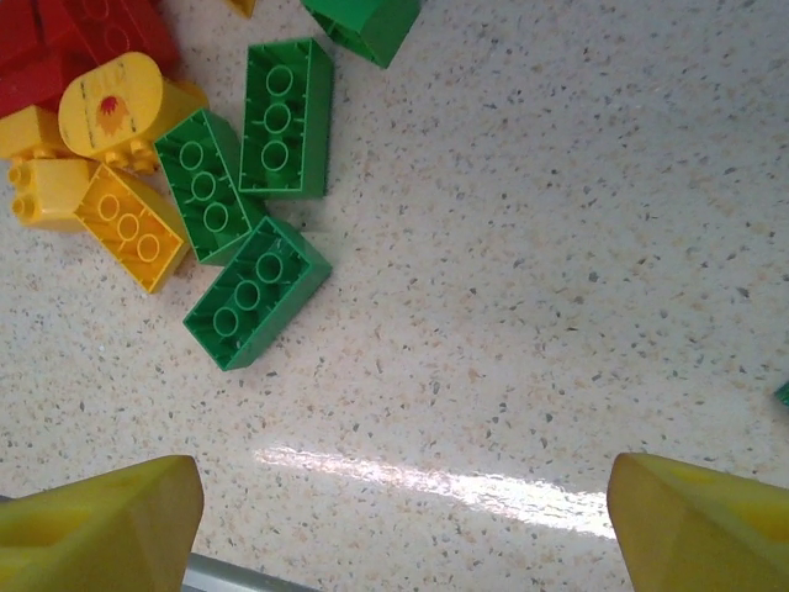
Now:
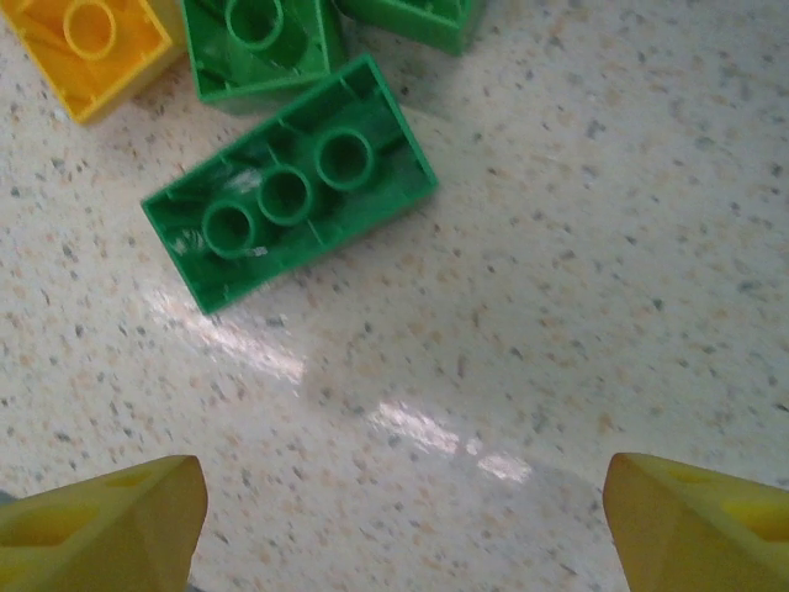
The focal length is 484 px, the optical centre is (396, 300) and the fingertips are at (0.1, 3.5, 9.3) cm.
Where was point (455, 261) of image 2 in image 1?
[356, 305]
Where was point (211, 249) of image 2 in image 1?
[220, 336]
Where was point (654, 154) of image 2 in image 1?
[437, 211]
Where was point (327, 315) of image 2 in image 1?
[298, 359]
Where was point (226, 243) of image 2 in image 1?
[227, 330]
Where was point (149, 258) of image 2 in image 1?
[200, 358]
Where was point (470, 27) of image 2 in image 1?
[323, 184]
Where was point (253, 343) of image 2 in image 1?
[263, 390]
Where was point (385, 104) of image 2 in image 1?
[280, 235]
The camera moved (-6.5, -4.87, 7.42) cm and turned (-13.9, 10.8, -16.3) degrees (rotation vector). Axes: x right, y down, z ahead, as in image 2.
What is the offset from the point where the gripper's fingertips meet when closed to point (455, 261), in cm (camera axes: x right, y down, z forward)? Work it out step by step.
Same point in image 1: (356, 305)
Lens distortion: small
With the camera's turn undone = (356, 305) rotated by (13.9, -10.8, 16.3) degrees = (277, 159)
Disparity in x = 277 − 455 = -178 px
Pixels from centre = 277 − 396 = -119 px
Depth = (focal length × move right − pixels from centre × move ahead) / disparity = (484 × (-6.5) − (-119) × 7.42) / (-178) = (-3146 − (-882.98)) / (-178) = -2263.02 / (-178) = 12.7 cm
Right of the camera = (x − centre x) × depth / focal length = (455 − 396) × 12.7 / 484 = 1.5 cm
Down from the camera = (y − centre y) × depth / focal length = (261 − 300) × 12.7 / 484 = -1.0 cm
From the fingertips = (right, down, depth) − fingertips = (1.5, -1.0, 12.7) − (0.1, 3.5, 9.3) = (1.4, -4.5, 3.4) cm
Would the fingertips close on that exact spot? no
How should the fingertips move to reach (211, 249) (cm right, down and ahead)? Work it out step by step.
Same point in image 1: (220, 336)
Lens distortion: small
With the camera's turn undone = (220, 336) rotated by (13.9, -10.8, 16.3) degrees = (117, 145)
Disparity in y = 145 − 249 = -104 px
Pixels from centre = 145 − 300 = -155 px
Depth = (focal length × move down − pixels from centre × move ahead) / disparity = (484 × (-4.87) − (-155) × 7.42) / (-104) = (-2357.08 − (-1150.1)) / (-104) = -1206.98 / (-104) = 11.6 cm
Right of the camera = (x − centre x) × depth / focal length = (211 − 396) × 11.6 / 484 = -4.4 cm
Down from the camera = (y − centre y) × depth / focal length = (249 − 300) × 11.6 / 484 = -1.2 cm
From the fingertips = (right, down, depth) − fingertips = (-4.4, -1.2, 11.6) − (0.1, 3.5, 9.3) = (-4.5, -4.7, 2.3) cm
Would the fingertips close on that exact spot? no
